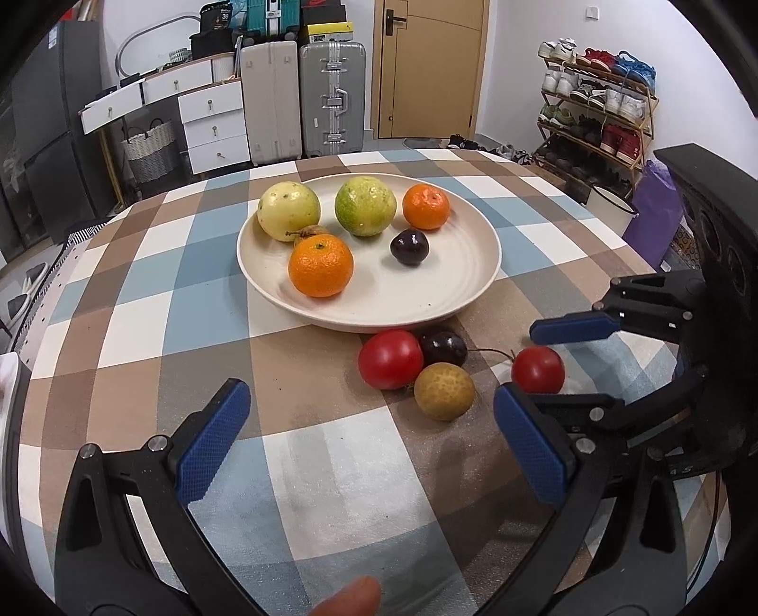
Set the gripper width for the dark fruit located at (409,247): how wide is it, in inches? 1.2 in
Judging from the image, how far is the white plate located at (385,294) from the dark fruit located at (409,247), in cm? 4.4 cm
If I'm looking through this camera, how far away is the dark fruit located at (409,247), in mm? 233 mm
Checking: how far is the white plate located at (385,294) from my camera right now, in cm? 22.5 cm
